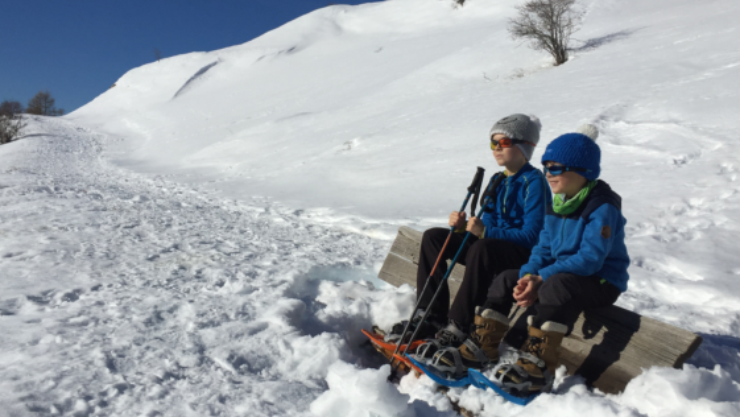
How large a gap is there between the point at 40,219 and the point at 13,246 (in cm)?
147

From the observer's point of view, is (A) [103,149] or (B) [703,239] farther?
(A) [103,149]

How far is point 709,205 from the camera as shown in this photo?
221 inches

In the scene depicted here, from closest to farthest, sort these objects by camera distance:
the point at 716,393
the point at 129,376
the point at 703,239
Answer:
the point at 716,393
the point at 129,376
the point at 703,239

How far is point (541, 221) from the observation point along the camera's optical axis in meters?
3.14

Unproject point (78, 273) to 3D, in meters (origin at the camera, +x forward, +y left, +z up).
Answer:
(4.26, 2.57, -0.58)

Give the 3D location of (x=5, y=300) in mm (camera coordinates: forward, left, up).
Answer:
(3509, 2649, -667)

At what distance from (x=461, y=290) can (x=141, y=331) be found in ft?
6.71

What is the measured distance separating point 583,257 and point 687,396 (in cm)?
74

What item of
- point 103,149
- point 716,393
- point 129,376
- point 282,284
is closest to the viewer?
point 716,393

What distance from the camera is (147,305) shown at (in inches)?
141

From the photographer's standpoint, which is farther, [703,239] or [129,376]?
[703,239]

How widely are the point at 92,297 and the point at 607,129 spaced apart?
8.36 meters

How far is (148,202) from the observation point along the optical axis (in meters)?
8.61

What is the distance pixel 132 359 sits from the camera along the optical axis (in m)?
2.73

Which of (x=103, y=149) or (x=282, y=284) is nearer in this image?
(x=282, y=284)

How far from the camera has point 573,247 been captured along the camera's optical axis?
8.66 ft

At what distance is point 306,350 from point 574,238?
1668 mm

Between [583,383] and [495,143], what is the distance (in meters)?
1.55

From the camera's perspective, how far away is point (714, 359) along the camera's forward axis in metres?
2.69

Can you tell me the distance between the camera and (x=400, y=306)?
3.61 m

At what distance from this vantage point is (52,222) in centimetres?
621

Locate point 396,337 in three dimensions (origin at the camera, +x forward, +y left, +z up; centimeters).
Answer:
(315, -17, -83)
